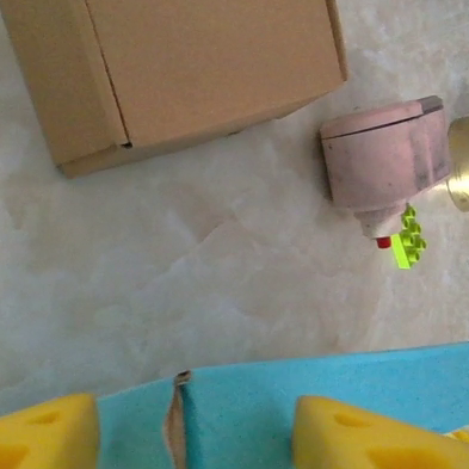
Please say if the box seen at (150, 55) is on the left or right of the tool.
Left.

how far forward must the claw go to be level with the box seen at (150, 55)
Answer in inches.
4.3 in.

